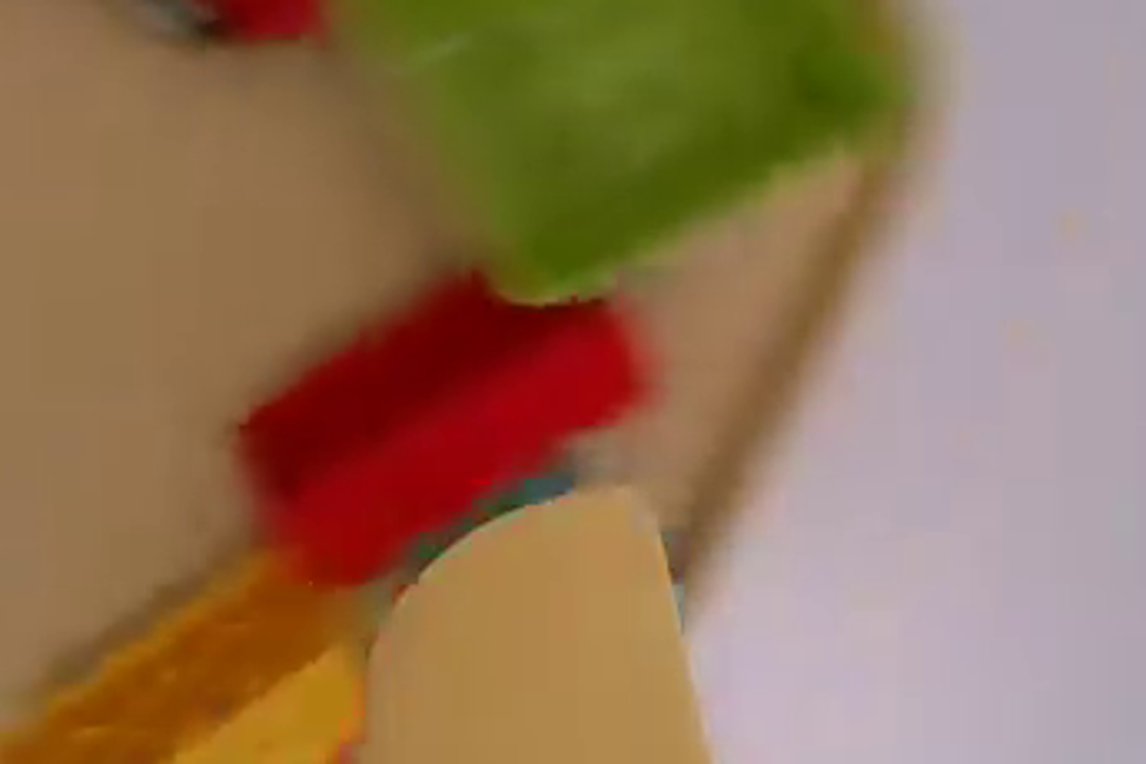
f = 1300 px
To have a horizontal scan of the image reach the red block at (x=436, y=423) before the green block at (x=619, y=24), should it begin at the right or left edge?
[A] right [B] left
B

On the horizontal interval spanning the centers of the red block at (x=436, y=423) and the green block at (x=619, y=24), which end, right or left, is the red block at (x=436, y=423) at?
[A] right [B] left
B

